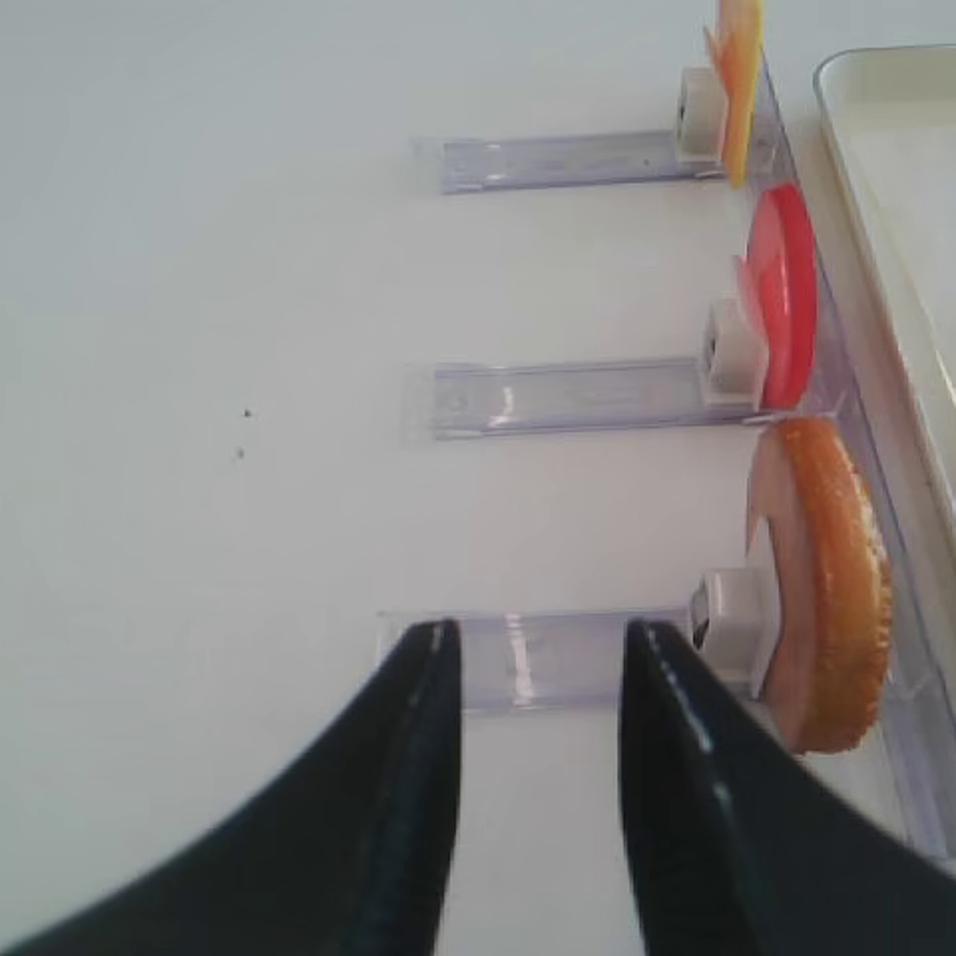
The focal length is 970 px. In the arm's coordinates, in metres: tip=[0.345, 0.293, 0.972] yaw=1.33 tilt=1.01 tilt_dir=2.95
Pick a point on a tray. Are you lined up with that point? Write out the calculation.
Tray: pixel (933, 399)
Spot straight below the gripper: (592, 946)
Offset right in the picture ≈ 0.145 m
Offset up in the picture ≈ 0.193 m
Picture right, in the arm's axes = (cos(yaw), sin(yaw)) = (cos(1.33), sin(1.33)) = (0.238, 0.971)
Picture up, in the arm's axes = (-sin(yaw), cos(yaw)) = (-0.971, 0.238)
Move = offset right × picture right + offset up × picture up = 0.145 × (0.238, 0.971) + 0.193 × (-0.971, 0.238) = (-0.153, 0.187) m
New position = tip + move = (0.345, 0.293) + (-0.153, 0.187) = (0.192, 0.480) m
Length of the move = √((-0.153)² + 0.187²) = 0.242 m
Lined up (within 0.02 m)? 0.242 ≥ 0.02, so no
